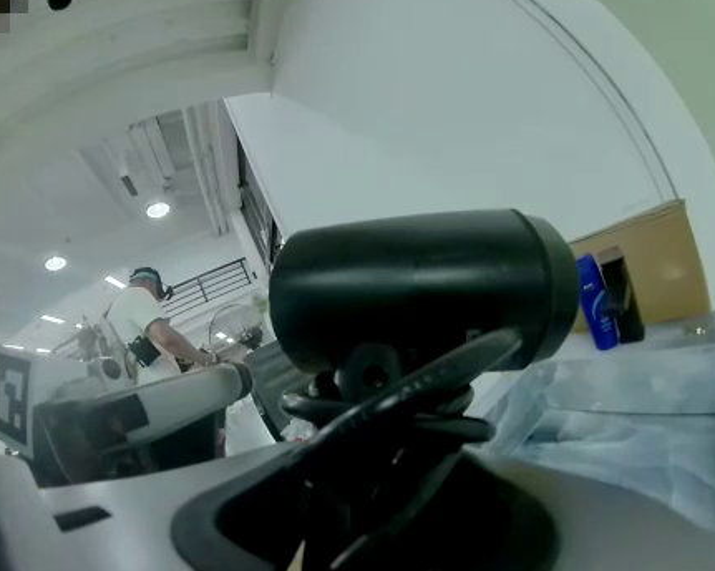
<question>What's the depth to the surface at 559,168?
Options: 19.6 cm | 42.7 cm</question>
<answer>42.7 cm</answer>
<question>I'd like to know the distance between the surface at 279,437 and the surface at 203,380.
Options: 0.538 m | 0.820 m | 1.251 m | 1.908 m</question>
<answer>1.251 m</answer>
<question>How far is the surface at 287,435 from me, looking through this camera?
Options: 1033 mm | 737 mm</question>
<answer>1033 mm</answer>
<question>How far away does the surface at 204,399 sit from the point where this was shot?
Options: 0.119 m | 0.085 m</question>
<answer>0.119 m</answer>
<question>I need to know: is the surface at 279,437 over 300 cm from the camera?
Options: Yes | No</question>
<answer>No</answer>
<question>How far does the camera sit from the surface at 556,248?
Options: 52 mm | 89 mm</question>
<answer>89 mm</answer>
